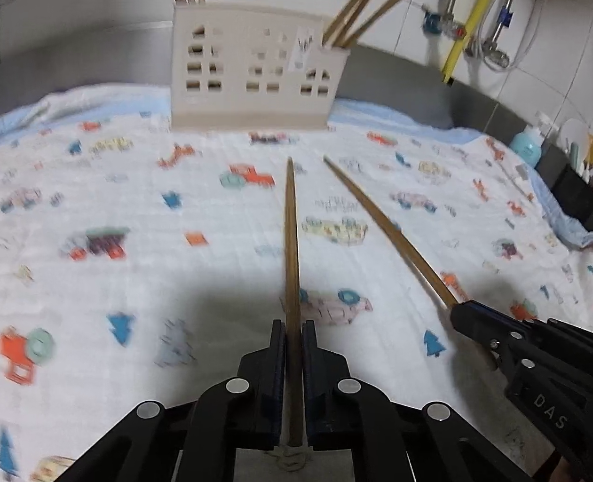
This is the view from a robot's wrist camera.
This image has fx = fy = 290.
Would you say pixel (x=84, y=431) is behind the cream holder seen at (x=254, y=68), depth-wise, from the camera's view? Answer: no
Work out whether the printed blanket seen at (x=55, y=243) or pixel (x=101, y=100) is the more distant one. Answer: pixel (x=101, y=100)
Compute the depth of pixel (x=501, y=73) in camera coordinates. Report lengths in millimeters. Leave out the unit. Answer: 451
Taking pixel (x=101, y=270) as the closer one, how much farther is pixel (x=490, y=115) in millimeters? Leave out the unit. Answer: 365
